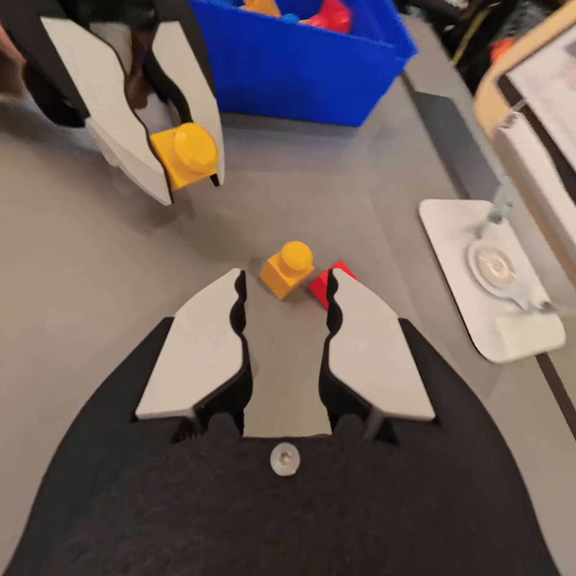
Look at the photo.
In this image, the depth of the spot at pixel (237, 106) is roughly 30.3 centimetres.
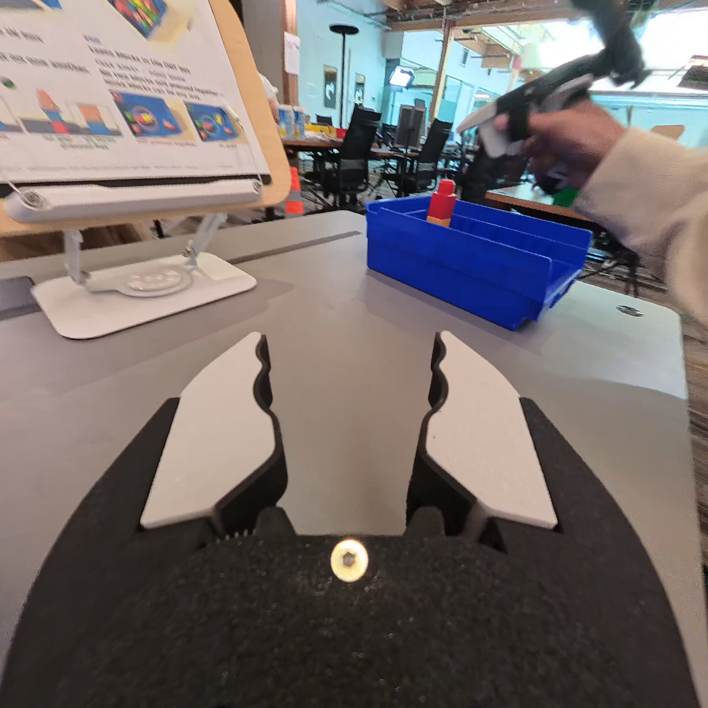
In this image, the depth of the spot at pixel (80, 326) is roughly 31.3 centimetres.
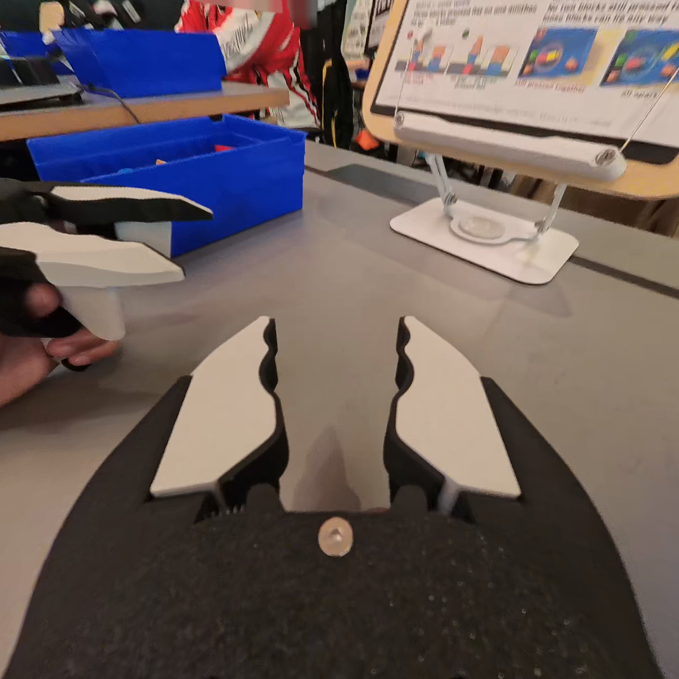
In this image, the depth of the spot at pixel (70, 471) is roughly 18.1 centimetres.
